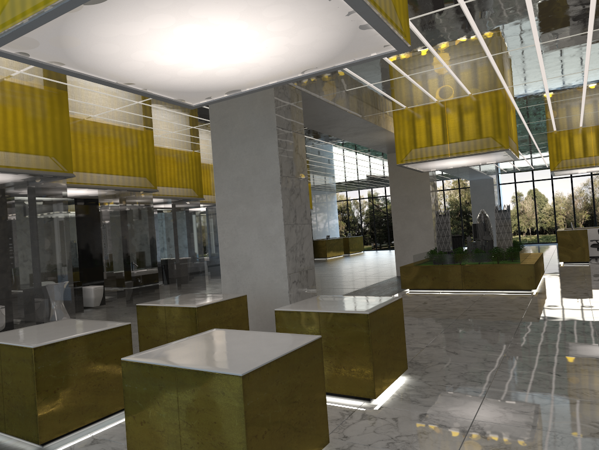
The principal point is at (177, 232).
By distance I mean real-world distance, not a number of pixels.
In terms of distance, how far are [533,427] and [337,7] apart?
468cm

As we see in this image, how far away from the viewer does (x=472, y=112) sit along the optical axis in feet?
48.6

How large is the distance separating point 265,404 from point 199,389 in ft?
1.80

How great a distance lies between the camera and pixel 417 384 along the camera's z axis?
22.4ft

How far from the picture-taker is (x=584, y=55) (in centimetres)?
1182

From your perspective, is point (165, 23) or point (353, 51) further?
point (353, 51)

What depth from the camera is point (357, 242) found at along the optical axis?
44603 mm

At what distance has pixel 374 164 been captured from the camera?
96.7 ft

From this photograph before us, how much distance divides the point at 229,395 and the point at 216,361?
1.30ft

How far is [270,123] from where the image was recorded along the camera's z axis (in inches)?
403

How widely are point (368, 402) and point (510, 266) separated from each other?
1122cm

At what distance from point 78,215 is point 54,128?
6.60 m

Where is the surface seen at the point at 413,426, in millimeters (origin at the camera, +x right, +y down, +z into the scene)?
(2553, 2106, 5439)

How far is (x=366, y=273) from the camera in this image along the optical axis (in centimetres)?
2385

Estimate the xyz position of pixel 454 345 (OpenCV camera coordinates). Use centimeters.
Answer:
(491, 200, 888)

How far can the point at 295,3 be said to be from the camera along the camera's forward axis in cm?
429

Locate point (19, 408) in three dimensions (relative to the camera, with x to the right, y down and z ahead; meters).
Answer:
(-1.78, 1.96, 5.57)

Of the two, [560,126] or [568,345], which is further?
[560,126]

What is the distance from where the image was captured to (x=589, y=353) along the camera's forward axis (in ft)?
25.5

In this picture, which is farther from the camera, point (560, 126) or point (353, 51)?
point (560, 126)

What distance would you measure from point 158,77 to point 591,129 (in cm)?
2392

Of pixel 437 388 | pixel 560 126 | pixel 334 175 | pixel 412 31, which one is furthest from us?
pixel 334 175

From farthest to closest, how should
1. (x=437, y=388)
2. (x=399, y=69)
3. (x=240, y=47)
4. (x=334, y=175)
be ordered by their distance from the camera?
(x=334, y=175), (x=399, y=69), (x=437, y=388), (x=240, y=47)
